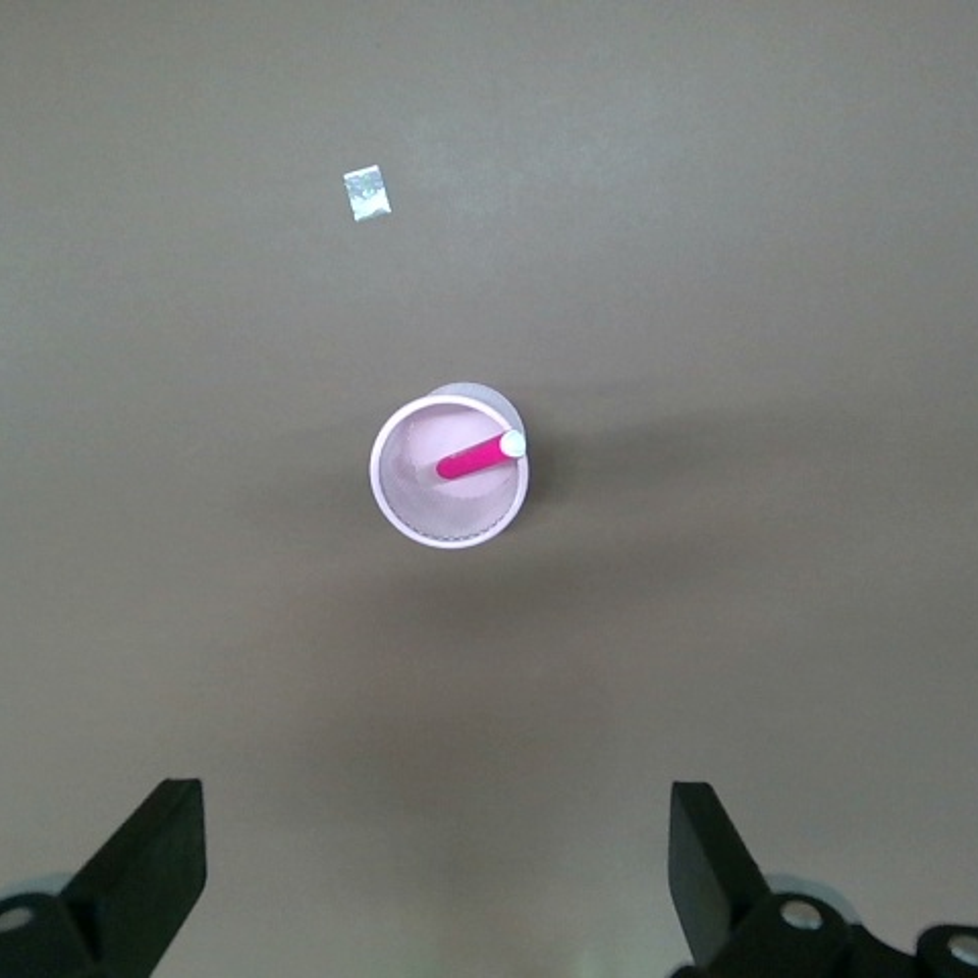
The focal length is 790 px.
How far left or right of the fingertips is the pink marker at column 506, row 447? Measure in m. No need to be exact. right: 0.02 metres
Along the approach axis only, how far from the fingertips to the pink marker at column 506, row 447? Measure in m. No need to be exact. approx. 0.27 metres
Does the hand have to go higher or lower in its camera image to point at the pink marker at column 506, row 447? up
